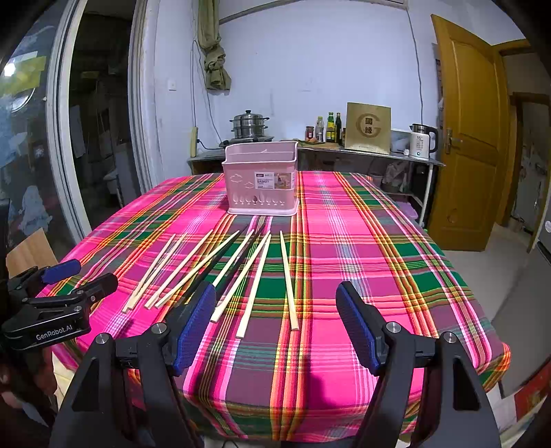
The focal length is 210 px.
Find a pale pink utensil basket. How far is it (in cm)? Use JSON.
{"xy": [259, 171], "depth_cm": 39.1}
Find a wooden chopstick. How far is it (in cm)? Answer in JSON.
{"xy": [243, 322], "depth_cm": 20.2}
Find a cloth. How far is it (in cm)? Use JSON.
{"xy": [278, 383], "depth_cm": 14.3}
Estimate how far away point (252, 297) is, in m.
0.233
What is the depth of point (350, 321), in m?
0.089
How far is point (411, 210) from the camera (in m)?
1.340
